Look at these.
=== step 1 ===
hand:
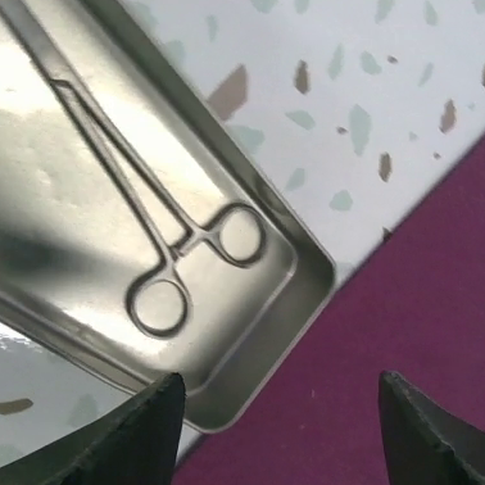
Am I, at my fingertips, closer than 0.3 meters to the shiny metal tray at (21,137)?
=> Yep
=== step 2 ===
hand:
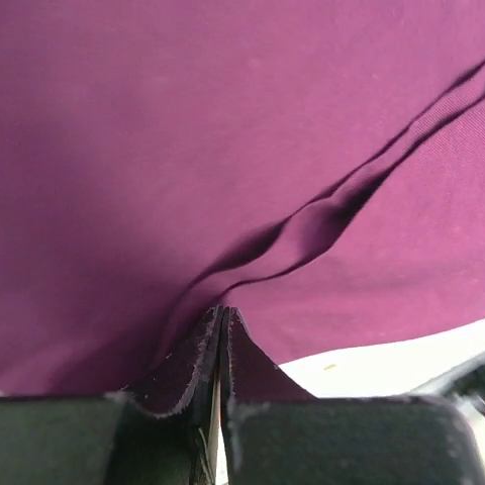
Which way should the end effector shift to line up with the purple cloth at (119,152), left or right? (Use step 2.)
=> Left
